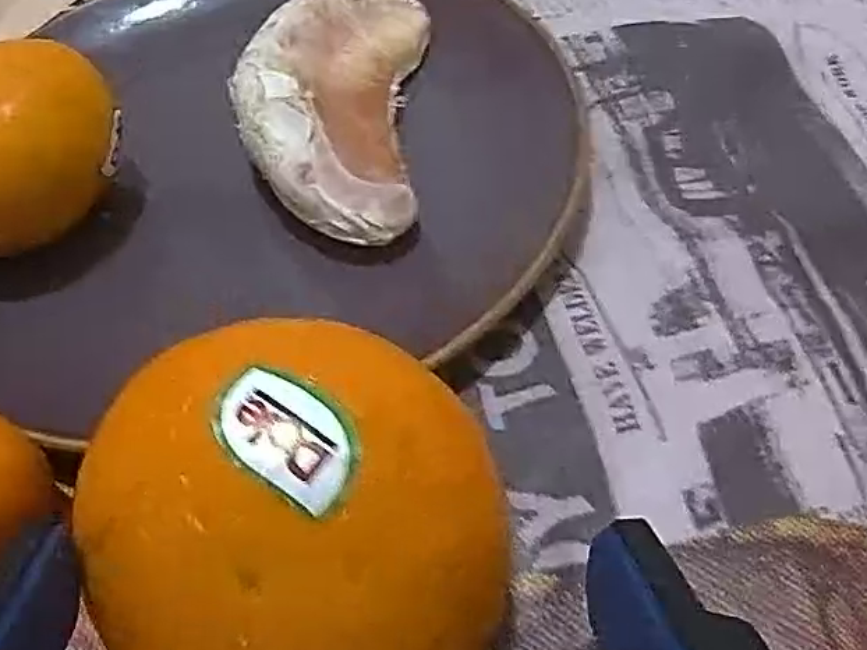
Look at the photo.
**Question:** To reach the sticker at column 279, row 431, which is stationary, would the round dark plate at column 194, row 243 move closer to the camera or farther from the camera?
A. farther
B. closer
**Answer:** B

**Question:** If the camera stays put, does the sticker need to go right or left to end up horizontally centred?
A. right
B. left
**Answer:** A

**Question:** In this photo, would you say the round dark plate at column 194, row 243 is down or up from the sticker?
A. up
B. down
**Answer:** A

